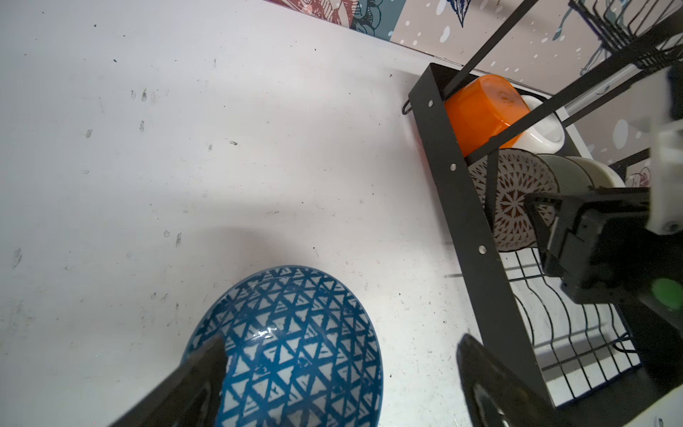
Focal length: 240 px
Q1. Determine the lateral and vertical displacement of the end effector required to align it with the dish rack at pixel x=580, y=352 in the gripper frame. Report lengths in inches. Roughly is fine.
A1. right: 13 inches, down: 8 inches

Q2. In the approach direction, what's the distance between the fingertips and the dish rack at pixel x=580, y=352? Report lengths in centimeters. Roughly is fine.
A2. about 14 centimeters

